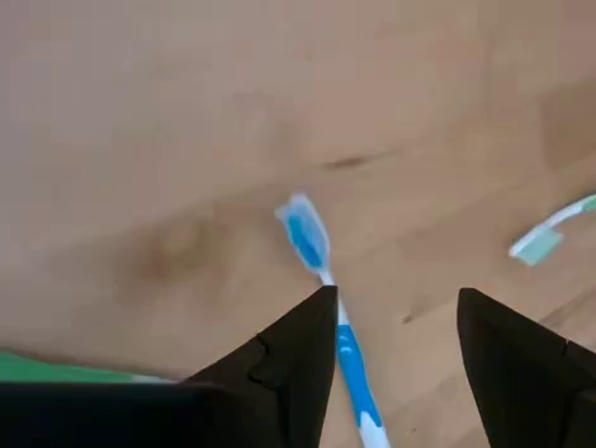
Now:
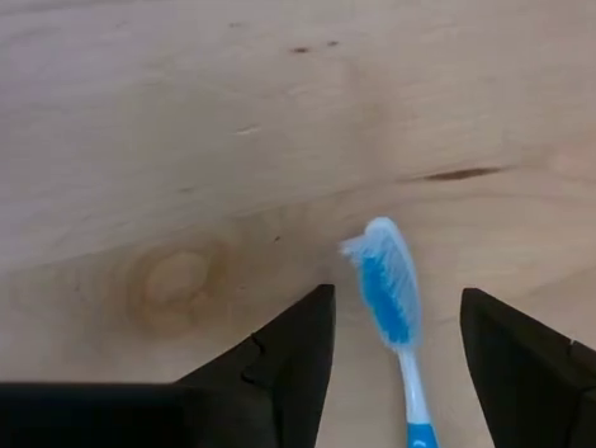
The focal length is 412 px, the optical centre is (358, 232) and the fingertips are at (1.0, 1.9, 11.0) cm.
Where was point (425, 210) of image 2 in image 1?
[326, 187]
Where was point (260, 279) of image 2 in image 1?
[228, 237]
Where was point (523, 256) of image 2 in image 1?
[396, 211]
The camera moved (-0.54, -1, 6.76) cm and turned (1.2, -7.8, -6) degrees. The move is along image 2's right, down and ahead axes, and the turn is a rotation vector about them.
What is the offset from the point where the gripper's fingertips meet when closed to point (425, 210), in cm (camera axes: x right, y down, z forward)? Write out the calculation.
Match in image 1: (326, 187)
Lens distortion: small
Without the rotation = (326, 187) rotated by (-1.2, 7.8, 6) degrees = (387, 196)
Disparity in x = 387 − 425 = -38 px
Pixels from centre = 387 − 358 = 29 px
Depth = (focal length × move right − pixels from centre × move ahead) / disparity = (412 × (-0.54) − 29 × 6.76) / (-38) = (-222.48 − 196.04) / (-38) = -418.52 / (-38) = 11.0 cm
Right of the camera = (x − centre x) × depth / focal length = (425 − 358) × 11.0 / 412 = 1.8 cm
Down from the camera = (y − centre y) × depth / focal length = (210 − 232) × 11.0 / 412 = -0.6 cm
From the fingertips = (right, down, depth) − fingertips = (1.8, -0.6, 11.0) − (1.0, 1.9, 11.0) = (0.8, -2.5, 0.0) cm
Between the fingers? no
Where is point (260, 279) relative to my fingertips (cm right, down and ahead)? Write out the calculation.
Match in image 1: (228, 237)
Lens distortion: small
Without the rotation = (228, 237) rotated by (-1.2, 7.8, 6) degrees = (287, 235)
Disparity in y = 235 − 279 = -44 px
Pixels from centre = 235 − 232 = 3 px
Depth = (focal length × move down − pixels from centre × move ahead) / disparity = (412 × (-1) − 3 × 6.76) / (-44) = (-412 − 20.28) / (-44) = -432.28 / (-44) = 9.8 cm
Right of the camera = (x − centre x) × depth / focal length = (260 − 358) × 9.8 / 412 = -2.3 cm
Down from the camera = (y − centre y) × depth / focal length = (279 − 232) × 9.8 / 412 = 1.1 cm
From the fingertips = (right, down, depth) − fingertips = (-2.3, 1.1, 9.8) − (1.0, 1.9, 11.0) = (-3.3, -0.8, -1.2) cm
Between the fingers? maybe
